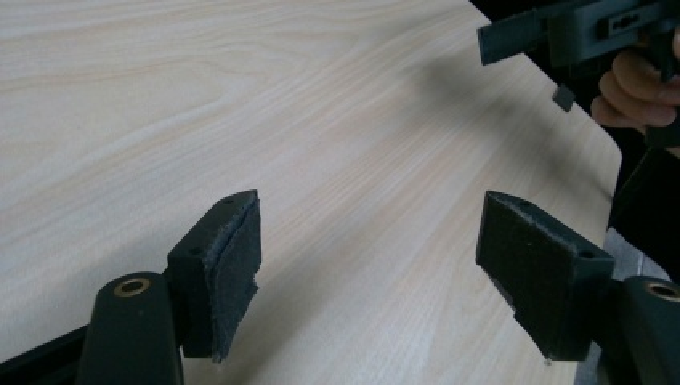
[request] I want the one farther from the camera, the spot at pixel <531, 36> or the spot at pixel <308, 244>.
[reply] The spot at pixel <531, 36>
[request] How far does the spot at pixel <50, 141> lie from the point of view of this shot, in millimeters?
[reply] 129 mm
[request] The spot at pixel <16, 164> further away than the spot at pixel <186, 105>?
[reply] No
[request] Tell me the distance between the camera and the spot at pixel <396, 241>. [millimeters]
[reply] 176 mm
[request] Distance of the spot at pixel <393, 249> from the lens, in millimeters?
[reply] 173 mm
